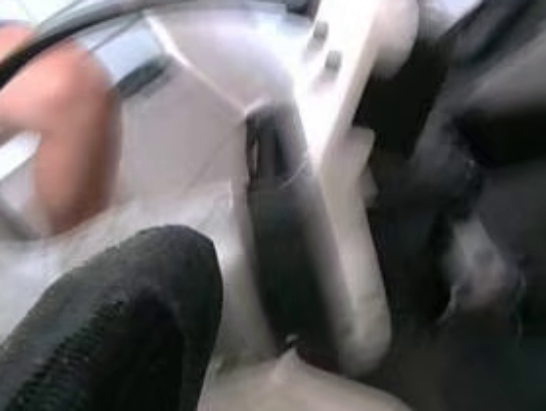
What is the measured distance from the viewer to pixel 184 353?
0.300 feet

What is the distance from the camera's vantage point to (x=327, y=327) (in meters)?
0.19

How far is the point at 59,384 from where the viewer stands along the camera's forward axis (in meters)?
0.07

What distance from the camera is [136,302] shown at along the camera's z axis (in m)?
0.08

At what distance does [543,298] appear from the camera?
230 millimetres

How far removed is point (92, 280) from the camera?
84 mm

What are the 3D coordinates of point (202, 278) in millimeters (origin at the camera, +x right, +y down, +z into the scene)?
(-8, 9, 100)

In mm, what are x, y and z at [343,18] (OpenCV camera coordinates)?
(17, -46, 191)

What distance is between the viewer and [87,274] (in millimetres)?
85

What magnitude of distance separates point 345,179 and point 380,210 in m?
0.03

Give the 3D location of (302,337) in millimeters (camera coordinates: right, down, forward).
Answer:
(8, 32, 199)

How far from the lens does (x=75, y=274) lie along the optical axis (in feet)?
0.28

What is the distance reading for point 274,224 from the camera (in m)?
0.19
